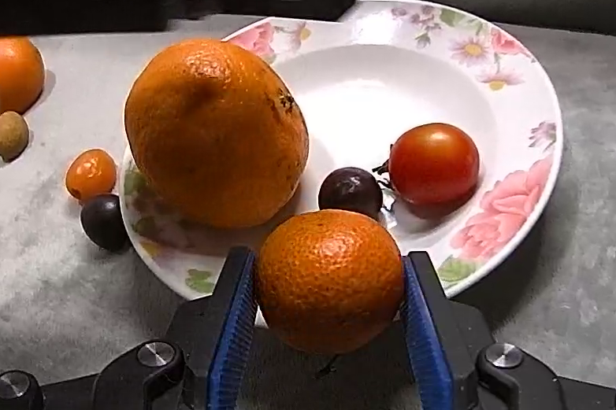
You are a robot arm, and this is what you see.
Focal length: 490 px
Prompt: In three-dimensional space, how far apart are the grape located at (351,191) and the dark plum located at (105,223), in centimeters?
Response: Roughly 10.6cm.

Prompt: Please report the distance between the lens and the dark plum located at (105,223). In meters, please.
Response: I'd say 0.191m.

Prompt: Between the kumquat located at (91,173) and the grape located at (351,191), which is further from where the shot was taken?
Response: My answer is the kumquat.

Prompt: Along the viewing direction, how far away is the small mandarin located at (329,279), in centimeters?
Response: Roughly 10.0cm from the viewpoint.

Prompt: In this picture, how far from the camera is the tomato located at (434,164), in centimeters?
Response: 16.5cm.

